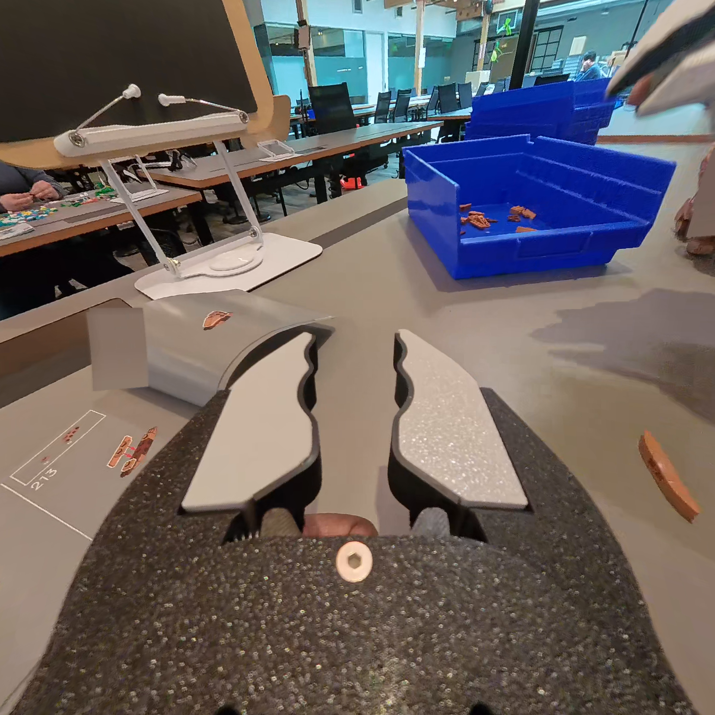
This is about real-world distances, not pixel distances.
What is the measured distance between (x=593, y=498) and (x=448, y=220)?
278 mm

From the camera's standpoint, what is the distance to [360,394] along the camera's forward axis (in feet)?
0.763

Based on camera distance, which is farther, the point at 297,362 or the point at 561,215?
the point at 561,215

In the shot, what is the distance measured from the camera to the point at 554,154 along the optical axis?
1.424 ft

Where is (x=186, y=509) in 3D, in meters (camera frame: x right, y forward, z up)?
(-0.035, 0.061, -0.031)

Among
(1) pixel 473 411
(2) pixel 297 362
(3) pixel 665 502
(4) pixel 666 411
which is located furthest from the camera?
(4) pixel 666 411

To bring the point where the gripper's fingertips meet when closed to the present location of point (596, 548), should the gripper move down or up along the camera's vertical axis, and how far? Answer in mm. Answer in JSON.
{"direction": "down", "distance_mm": 44}

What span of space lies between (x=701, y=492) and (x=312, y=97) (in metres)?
3.440

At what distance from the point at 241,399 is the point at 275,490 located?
0.033m

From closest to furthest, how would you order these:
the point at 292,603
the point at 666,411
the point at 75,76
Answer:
the point at 292,603 < the point at 666,411 < the point at 75,76

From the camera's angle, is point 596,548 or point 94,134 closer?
point 596,548

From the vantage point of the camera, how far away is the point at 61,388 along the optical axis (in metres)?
0.261

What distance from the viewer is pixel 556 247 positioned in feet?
1.048

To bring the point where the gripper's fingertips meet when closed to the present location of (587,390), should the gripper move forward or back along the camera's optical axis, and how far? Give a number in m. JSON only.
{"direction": "forward", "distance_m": 0.075}

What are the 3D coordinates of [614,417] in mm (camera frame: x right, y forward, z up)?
(171, 200, -40)

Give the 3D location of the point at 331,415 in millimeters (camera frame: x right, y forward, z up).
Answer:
(-19, 219, -42)

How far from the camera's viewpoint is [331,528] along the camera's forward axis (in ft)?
0.517

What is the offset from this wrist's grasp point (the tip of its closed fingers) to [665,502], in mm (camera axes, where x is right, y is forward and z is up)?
(164, 15, -86)

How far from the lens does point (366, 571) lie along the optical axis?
5.0cm

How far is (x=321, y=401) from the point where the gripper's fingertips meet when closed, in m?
0.100

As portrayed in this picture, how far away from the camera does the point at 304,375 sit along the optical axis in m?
0.099

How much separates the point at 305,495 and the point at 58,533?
0.187 meters

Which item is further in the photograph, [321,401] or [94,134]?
[94,134]

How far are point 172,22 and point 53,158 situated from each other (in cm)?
20.4

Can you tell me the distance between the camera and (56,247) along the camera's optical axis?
143.2 cm

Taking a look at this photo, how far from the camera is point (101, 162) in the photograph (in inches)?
13.04

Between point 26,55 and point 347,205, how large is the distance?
0.453m
